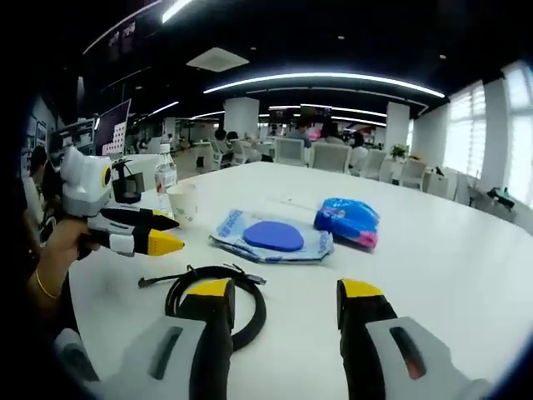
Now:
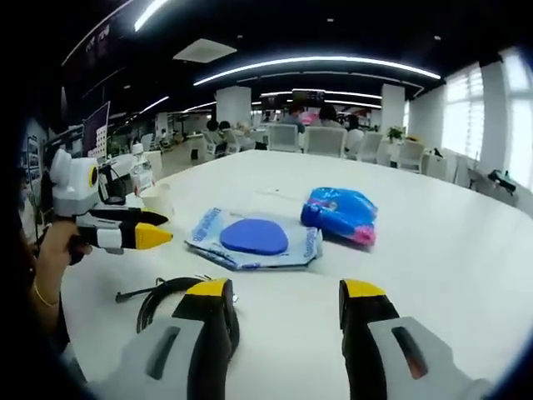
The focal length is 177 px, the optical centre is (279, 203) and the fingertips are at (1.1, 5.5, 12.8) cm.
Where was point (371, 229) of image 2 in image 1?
[374, 234]
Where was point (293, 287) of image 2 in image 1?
[309, 277]
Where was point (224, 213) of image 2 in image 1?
[245, 215]
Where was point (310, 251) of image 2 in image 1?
[323, 248]
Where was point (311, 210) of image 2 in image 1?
[323, 216]
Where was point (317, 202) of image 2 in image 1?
[329, 210]
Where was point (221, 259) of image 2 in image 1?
[245, 253]
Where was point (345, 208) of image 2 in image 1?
[352, 215]
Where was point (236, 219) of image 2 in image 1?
[257, 221]
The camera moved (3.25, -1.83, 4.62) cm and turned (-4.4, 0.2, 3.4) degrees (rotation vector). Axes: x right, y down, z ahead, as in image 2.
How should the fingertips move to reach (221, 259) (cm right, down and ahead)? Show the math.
In image 1: (245, 253)
Lens distortion: too large to triangulate
Depth by eye ≈ 23.6 cm
Right of the camera ≈ -8.5 cm
Down from the camera ≈ 8.2 cm
Offset = (right, down, depth) − fingertips = (-8.5, 8.2, 23.6) − (1.1, 5.5, 12.8) = (-9.6, 2.7, 10.8) cm
Between the fingers? no
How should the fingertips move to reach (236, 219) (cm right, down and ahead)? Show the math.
In image 1: (257, 221)
Lens distortion: small
Without the rotation = (257, 221) rotated by (4.4, -0.2, -3.4) degrees = (257, 209)
Disparity in x = 257 − 236 = 21 px
Pixels from centre = 257 − 279 = -22 px
Depth = (focal length × move right − pixels from centre × move ahead) ÷ disparity = (177 × 3.25 − (-22) × 4.62) ÷ 21 = (575.25 − (-101.64)) ÷ 21 = 676.89 ÷ 21 = 32.2 cm
Right of the camera ≈ -8.0 cm
Down from the camera ≈ 3.1 cm
Offset = (right, down, depth) − fingertips = (-8.0, 3.1, 32.2) − (1.1, 5.5, 12.8) = (-9.1, -2.4, 19.4) cm
Between the fingers? no
